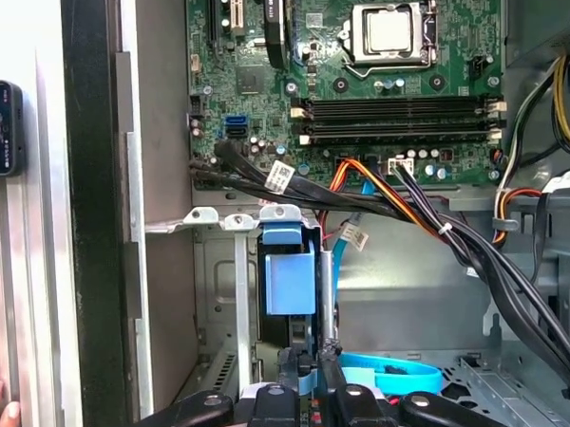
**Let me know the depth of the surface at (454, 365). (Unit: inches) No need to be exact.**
12in.

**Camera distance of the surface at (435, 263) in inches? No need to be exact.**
12in.

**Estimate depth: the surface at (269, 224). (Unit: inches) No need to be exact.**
6in.

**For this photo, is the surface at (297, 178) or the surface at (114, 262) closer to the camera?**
The surface at (114, 262).

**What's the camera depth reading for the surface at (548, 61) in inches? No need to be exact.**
11in.

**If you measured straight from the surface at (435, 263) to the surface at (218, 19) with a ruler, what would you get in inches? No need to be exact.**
10in.

